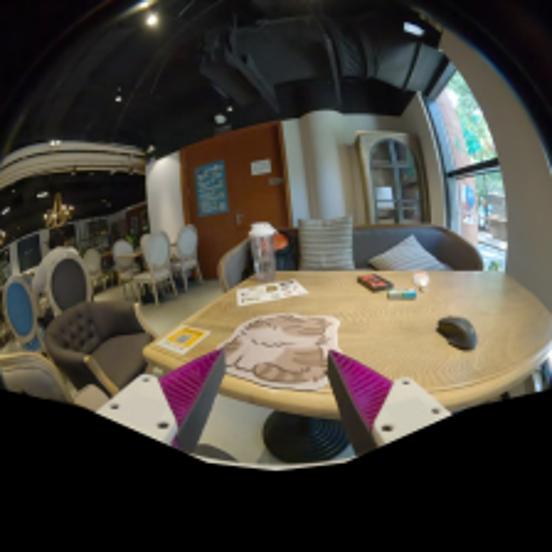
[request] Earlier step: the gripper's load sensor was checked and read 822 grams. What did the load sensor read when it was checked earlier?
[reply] 822 grams
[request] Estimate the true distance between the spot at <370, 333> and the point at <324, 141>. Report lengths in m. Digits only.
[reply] 2.72
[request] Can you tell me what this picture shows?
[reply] A gripper with two magenta-and-grey fingers faces a wooden table holding a mouse, a clear bottle, a cat-like mat and other small items, in a café-like room with chairs and a cushioned sofa.
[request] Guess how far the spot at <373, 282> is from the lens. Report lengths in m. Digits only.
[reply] 0.64
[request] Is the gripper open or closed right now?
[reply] Open
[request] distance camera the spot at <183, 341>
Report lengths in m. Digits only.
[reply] 0.45
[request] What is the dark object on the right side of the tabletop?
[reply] It is a black computer mouse.
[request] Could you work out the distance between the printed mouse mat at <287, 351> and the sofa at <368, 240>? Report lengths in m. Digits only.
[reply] 1.43
